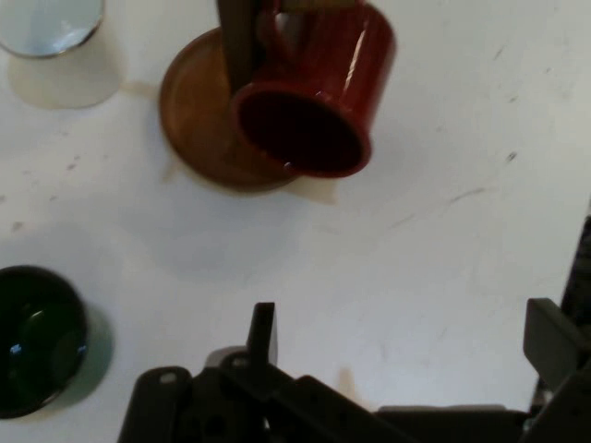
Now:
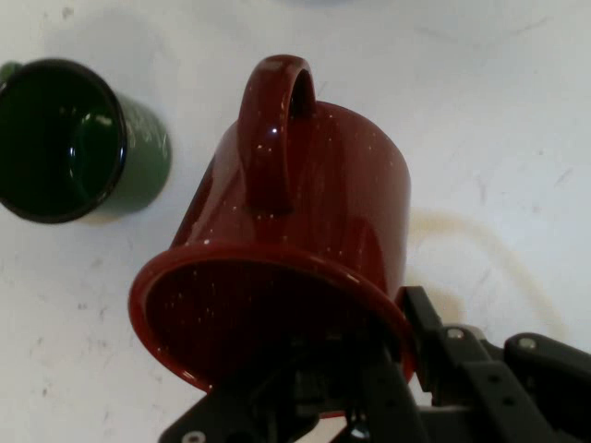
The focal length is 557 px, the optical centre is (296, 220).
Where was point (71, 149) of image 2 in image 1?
[15, 347]
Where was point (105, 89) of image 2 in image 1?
[69, 289]
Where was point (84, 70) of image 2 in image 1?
[49, 274]
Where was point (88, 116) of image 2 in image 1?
[37, 313]
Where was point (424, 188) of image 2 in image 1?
[339, 354]
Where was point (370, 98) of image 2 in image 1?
[288, 283]
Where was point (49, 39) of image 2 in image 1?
out of view
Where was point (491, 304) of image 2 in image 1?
out of view
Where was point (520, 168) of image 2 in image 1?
[410, 332]
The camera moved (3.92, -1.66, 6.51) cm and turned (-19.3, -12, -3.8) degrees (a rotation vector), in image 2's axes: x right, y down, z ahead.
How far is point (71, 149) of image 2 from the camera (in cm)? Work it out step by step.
In image 1: (15, 347)
Lens distortion: small
Corrected for the turn = (15, 347) rotated by (19.3, 12, 3.8) degrees = (151, 141)
Parallax in x = 151 − 71 = 80 px
Pixels from centre = 151 − 296 = -145 px
Depth = (focal length × move right − pixels from centre × move ahead) ÷ parallax = (557 × 3.92 − (-145) × 6.51) ÷ 80 = (2183.44 − (-943.95)) ÷ 80 = 3127.39 ÷ 80 = 39.1 cm
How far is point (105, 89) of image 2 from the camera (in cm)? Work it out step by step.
In image 1: (69, 289)
Lens distortion: small
Corrected for the turn = (69, 289) rotated by (19.3, 12, 3.8) degrees = (196, 89)
Parallax in x = 196 − 105 = 91 px
Pixels from centre = 196 − 296 = -100 px
Depth = (focal length × move right − pixels from centre × move ahead) ÷ parallax = (557 × 3.92 − (-100) × 6.51) ÷ 91 = (2183.44 − (-651)) ÷ 91 = 2834.44 ÷ 91 = 31.1 cm
